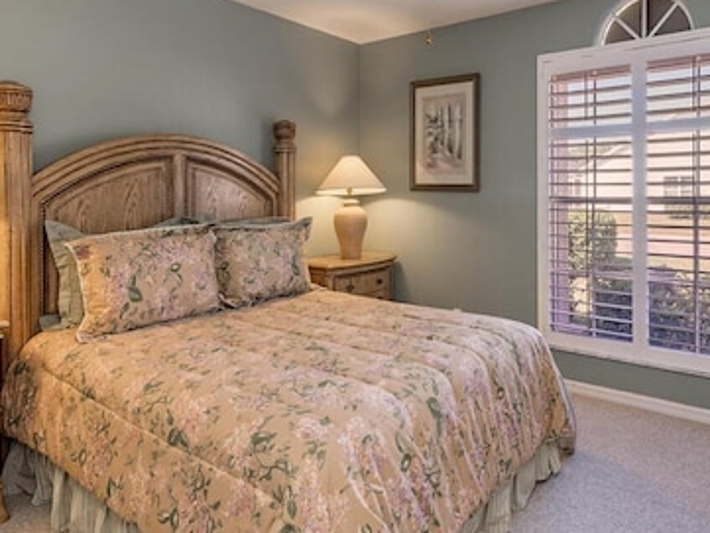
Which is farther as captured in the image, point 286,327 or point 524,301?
point 524,301

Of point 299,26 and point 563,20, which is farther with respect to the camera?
point 299,26

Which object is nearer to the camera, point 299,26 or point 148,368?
point 148,368

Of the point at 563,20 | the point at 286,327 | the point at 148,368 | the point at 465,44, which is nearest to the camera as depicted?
the point at 148,368

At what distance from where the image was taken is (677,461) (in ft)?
8.38

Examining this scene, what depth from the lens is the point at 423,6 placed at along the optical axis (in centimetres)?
346

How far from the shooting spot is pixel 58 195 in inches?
117

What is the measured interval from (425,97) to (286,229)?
1.60 meters

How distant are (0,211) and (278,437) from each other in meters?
1.99

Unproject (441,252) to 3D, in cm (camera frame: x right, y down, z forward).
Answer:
(71, -12, 411)

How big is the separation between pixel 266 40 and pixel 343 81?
78 cm

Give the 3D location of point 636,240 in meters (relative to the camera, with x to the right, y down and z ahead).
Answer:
(1.75, -0.15, 3.01)

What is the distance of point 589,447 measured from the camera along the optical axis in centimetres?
279

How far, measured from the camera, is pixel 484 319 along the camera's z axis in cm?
257

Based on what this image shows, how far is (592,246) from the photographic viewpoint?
3.23 metres

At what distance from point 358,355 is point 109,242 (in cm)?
137

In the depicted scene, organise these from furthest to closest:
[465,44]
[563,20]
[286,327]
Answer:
[465,44], [563,20], [286,327]

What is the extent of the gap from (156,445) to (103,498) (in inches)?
14.7

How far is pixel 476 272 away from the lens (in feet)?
12.8

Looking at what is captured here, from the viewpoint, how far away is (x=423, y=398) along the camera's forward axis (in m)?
1.84

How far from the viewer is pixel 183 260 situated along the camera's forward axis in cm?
287

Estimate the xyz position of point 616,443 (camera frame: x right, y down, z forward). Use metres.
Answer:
(1.44, 0.95, 2.79)

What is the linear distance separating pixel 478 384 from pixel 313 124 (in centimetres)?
278
